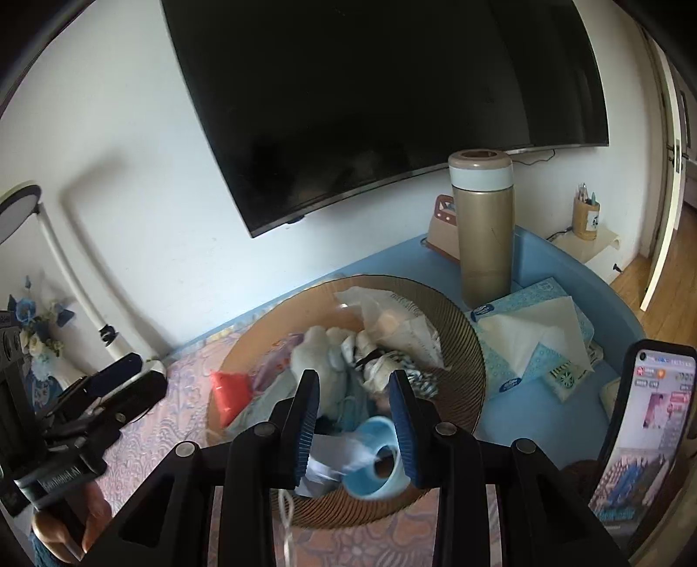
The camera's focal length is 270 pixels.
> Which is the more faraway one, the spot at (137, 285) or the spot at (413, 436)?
The spot at (137, 285)
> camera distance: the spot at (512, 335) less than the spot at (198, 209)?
Yes
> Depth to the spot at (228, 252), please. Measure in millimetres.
Approximately 420 mm
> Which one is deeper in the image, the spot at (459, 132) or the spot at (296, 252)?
The spot at (296, 252)
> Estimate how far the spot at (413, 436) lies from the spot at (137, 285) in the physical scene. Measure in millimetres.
Approximately 531 mm
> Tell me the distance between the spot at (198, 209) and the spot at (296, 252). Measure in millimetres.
Approximately 189 mm
